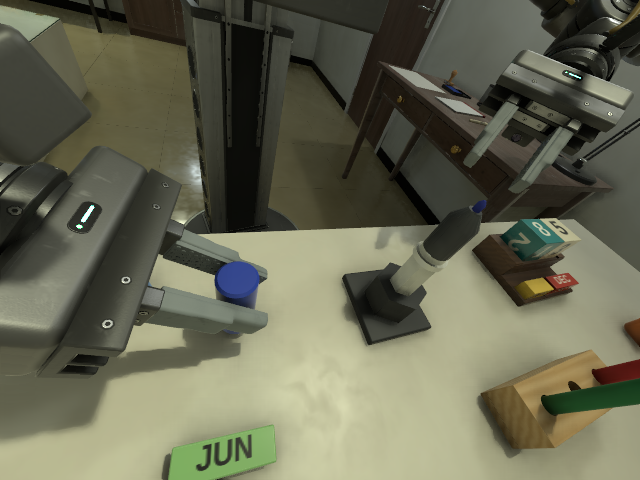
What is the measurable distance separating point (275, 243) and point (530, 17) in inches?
68.96

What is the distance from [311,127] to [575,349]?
7.873ft

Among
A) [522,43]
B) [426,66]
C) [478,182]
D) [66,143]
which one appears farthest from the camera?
[426,66]

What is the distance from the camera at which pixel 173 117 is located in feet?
5.97

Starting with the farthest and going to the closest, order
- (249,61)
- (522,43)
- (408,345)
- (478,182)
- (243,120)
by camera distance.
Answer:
(522,43) > (478,182) > (243,120) > (249,61) > (408,345)

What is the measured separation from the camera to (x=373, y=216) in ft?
5.51

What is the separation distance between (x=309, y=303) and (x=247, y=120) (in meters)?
0.58

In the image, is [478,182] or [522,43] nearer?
[478,182]

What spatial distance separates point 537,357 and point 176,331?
39.7 centimetres

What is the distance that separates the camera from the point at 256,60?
55.4 cm

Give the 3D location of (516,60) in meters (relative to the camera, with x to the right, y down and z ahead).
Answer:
(0.205, -0.187, 0.252)

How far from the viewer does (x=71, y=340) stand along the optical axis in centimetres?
8.9

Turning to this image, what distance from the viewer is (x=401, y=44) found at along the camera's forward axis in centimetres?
196.0

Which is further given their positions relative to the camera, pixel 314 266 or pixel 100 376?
pixel 314 266

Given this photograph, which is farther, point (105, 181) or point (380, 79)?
point (380, 79)

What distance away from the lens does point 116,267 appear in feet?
0.37

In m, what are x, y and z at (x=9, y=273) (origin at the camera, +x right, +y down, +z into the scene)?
(-0.110, 0.012, 0.086)

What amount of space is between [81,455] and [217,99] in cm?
63.9

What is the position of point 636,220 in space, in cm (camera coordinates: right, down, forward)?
(118.3, -7.3, 90.4)

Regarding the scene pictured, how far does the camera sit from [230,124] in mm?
629

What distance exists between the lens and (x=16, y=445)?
0.14 m

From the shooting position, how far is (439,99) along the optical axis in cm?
110.4

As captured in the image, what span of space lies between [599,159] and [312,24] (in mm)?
3740
